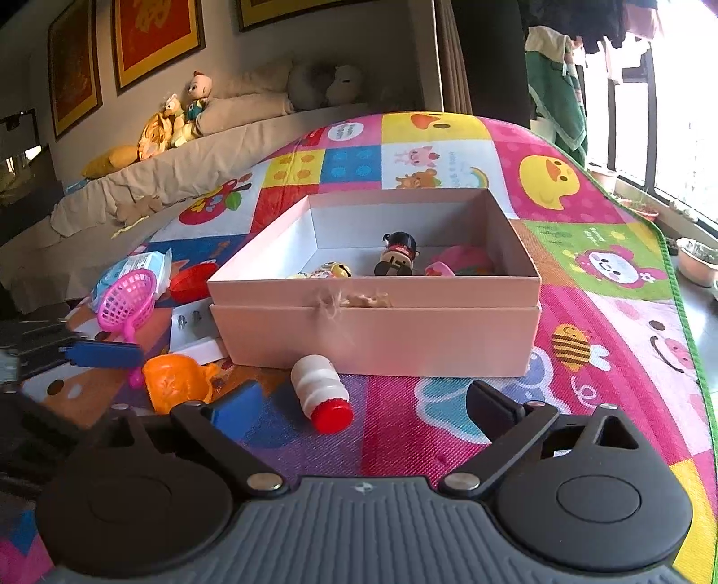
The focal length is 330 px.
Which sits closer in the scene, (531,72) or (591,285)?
(591,285)

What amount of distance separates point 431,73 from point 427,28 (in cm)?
13.7

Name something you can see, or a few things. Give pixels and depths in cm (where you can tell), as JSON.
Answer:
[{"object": "colourful play mat", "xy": [584, 216], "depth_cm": 42.3}, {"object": "pink box", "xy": [377, 333], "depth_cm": 18.1}, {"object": "yellowish toy", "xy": [328, 270]}, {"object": "beige sofa", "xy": [157, 180], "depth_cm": 132.8}, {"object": "red cap", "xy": [332, 416], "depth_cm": 16.0}]

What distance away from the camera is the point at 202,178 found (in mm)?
1285

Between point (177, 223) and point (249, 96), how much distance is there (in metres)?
1.010

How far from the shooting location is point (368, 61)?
1.137 metres

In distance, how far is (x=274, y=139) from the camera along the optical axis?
1.179 m

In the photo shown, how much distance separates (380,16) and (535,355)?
4.894 ft

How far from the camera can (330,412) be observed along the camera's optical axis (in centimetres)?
15.9

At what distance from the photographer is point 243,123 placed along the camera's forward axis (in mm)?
1181

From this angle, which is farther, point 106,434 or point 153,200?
point 153,200

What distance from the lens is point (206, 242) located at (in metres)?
0.462

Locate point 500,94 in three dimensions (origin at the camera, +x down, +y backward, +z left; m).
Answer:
(-0.684, -0.870, -0.449)

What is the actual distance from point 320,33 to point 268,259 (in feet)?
4.596

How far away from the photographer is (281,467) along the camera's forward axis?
152 mm

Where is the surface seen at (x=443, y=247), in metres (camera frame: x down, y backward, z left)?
(-0.058, -0.337, -0.083)

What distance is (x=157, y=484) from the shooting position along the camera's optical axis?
0.155 feet

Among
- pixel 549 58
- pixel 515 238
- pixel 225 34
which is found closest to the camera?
pixel 515 238
